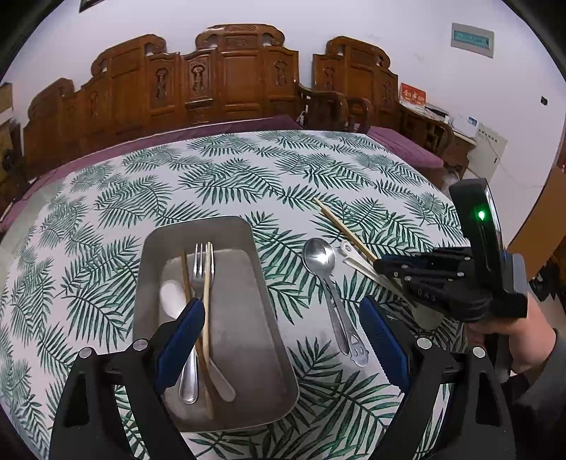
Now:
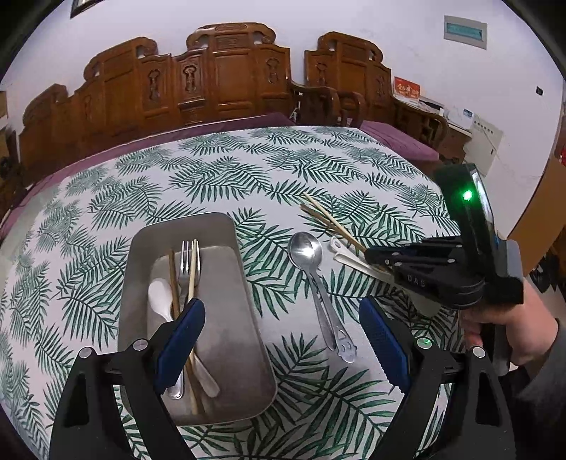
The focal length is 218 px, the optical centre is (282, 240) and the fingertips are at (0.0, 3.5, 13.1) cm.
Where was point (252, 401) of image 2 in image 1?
[269, 407]
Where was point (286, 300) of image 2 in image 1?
[301, 305]
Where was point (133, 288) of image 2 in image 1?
[146, 289]
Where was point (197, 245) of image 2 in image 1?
[212, 248]
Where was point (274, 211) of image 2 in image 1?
[287, 216]
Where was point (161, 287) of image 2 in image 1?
[174, 289]
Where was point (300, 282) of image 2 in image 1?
[314, 287]
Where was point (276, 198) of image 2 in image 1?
[288, 202]
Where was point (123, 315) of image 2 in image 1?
[136, 316]
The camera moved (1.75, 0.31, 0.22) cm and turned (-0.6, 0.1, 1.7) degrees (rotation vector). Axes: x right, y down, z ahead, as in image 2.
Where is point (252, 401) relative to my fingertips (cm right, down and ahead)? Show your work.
In image 1: (269, 407)
Lens distortion: too large to triangulate
Estimated depth ≈ 15.1 cm
Right of the camera ≈ -2.6 cm
Down from the camera ≈ 14.0 cm
Offset = (right, down, depth) − fingertips = (-2.6, 14.0, 15.1) − (0.0, 3.5, 13.1) = (-2.6, 10.5, 2.0) cm
Between the fingers? no
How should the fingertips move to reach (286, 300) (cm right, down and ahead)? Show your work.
In image 1: (301, 305)
Lens distortion: small
Corrected for the turn = (301, 305) rotated by (0.6, -0.1, -1.7) degrees = (302, 302)
Shift in x = 302 − 286 = 16 px
Pixels from centre = 302 − 282 = 20 px
Depth = (focal length × move right − pixels from centre × move ahead) ÷ shift = (218 × 1.75 − 20 × 0.22) ÷ 16 = (381.5 − 4.4) ÷ 16 = 377.1 ÷ 16 = 23.6 cm
Right of the camera = (x − centre x) × depth ÷ focal length = (286 − 282) × 23.6 ÷ 218 = 0.4 cm
Down from the camera = (y − centre y) × depth ÷ focal length = (300 − 240) × 23.6 ÷ 218 = 6.5 cm
Offset = (right, down, depth) − fingertips = (0.4, 6.5, 23.6) − (0.0, 3.5, 13.1) = (0.4, 3.0, 10.5) cm
Between the fingers? no
